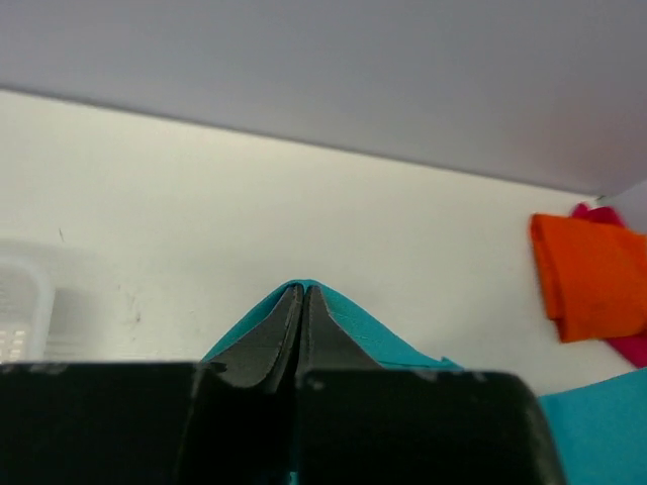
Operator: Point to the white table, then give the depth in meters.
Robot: (302, 193), 0.588 m
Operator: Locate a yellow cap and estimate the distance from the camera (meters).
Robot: can't see any yellow cap
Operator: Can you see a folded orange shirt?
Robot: yes
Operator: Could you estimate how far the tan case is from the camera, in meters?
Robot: no tan case visible
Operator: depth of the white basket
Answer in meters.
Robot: 0.401 m
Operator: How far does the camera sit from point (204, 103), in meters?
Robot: 0.530 m
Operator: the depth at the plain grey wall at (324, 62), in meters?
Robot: 0.465 m
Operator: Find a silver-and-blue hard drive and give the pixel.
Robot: not in view
